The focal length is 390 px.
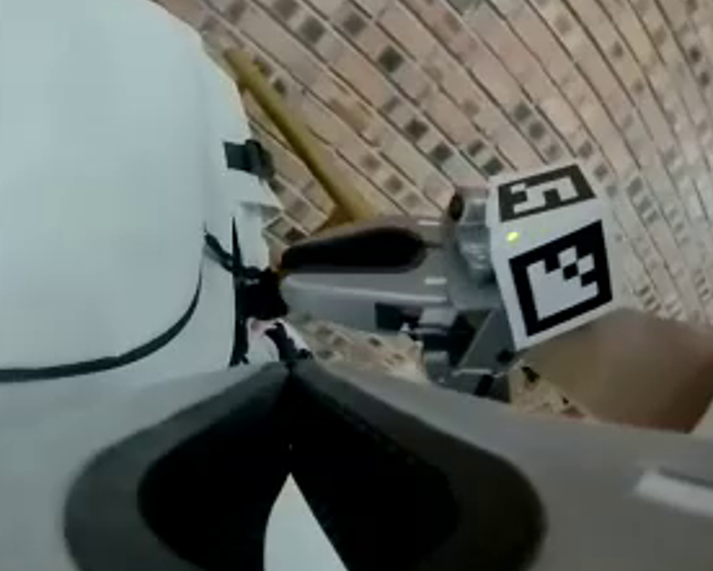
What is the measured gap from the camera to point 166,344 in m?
0.23

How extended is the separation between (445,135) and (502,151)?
13.6 centimetres

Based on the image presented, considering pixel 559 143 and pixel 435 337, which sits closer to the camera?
pixel 435 337

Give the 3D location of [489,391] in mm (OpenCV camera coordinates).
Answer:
(90, 74, 273)

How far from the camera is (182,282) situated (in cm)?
22.6

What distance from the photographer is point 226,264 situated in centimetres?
26.6

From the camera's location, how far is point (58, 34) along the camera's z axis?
0.16 meters

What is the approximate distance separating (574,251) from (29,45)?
31.5 centimetres

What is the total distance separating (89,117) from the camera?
176 mm

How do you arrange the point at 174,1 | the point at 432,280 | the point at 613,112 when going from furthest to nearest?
the point at 613,112, the point at 174,1, the point at 432,280

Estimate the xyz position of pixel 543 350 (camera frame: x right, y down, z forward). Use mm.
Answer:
(130, 49, 275)

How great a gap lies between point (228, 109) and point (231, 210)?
9.9 centimetres

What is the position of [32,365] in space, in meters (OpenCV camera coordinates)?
(-0.145, 0.046, 0.148)

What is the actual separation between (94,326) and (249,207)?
0.508ft

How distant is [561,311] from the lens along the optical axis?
7.94 inches

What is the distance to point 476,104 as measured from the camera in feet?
2.35

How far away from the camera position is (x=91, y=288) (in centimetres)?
17.5

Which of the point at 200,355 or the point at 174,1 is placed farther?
the point at 174,1

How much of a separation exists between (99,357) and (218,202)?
0.13 m

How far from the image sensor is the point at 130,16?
207 mm

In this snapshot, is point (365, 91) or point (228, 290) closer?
point (228, 290)

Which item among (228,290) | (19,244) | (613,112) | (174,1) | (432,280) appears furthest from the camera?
(613,112)

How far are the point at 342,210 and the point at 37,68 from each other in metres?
0.29
